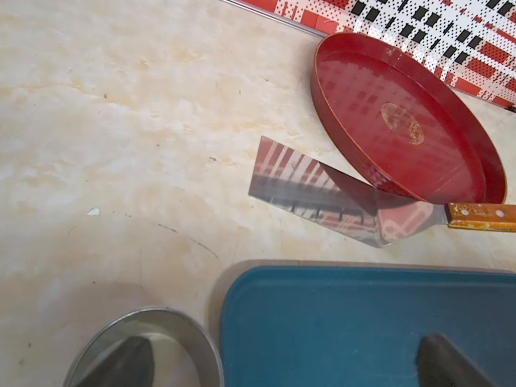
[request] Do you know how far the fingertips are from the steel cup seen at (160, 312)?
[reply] 100 mm
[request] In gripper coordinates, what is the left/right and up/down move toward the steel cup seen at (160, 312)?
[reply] 62 mm to the left / 52 mm down
